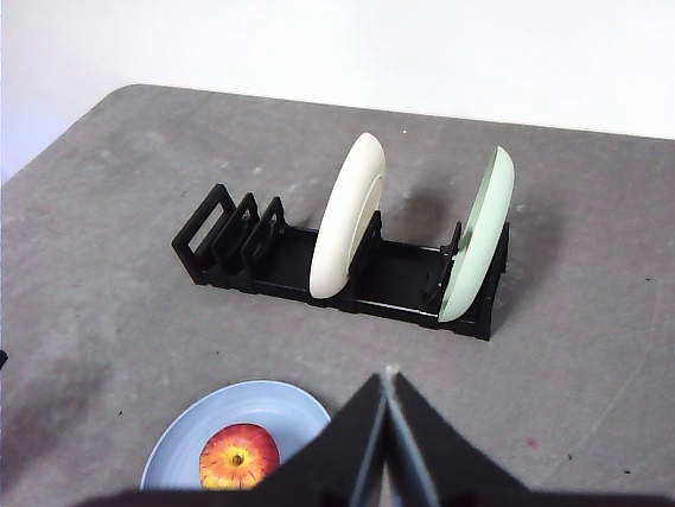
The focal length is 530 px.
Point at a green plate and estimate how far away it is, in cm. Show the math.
Location: (477, 238)
Edges: (448, 321), (510, 158)
Size in pixels = sqrt((510 - 448)**2 + (321 - 158)**2) = 174 px
Actual size ~ 17.3 cm
Depth = focal length * actual size / size in pixels = 530 * 17.3 / 174 = 52.7 cm
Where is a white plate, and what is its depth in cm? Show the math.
Location: (346, 233)
Edges: (317, 298), (378, 139)
Size in pixels = sqrt((378 - 317)**2 + (298 - 139)**2) = 170 px
Actual size ~ 18.3 cm
Depth = focal length * actual size / size in pixels = 530 * 18.3 / 170 = 57.1 cm
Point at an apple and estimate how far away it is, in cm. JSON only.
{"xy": [241, 457], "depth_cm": 50.5}
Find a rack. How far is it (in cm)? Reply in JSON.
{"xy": [392, 286], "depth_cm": 67.0}
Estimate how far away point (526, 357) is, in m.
0.596
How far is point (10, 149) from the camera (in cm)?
131.7
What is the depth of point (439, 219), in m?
0.748
